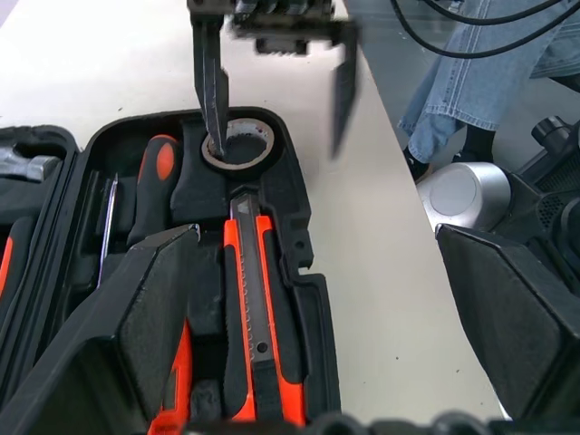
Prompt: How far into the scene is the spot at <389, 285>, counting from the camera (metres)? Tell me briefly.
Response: Close to 0.214m.

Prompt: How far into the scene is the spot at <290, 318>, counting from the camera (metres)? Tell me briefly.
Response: Close to 0.185m.

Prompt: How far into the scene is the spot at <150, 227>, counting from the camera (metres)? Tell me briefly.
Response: Close to 0.210m.

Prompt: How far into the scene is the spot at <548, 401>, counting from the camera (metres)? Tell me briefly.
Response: Close to 0.063m.

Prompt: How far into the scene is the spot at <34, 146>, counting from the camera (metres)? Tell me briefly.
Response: Close to 0.251m.

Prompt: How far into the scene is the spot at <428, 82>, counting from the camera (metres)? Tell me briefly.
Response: Close to 0.918m.

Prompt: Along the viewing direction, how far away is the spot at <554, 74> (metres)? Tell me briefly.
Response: It's 0.833m away.

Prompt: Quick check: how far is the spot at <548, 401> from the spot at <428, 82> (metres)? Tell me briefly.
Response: About 0.987m.

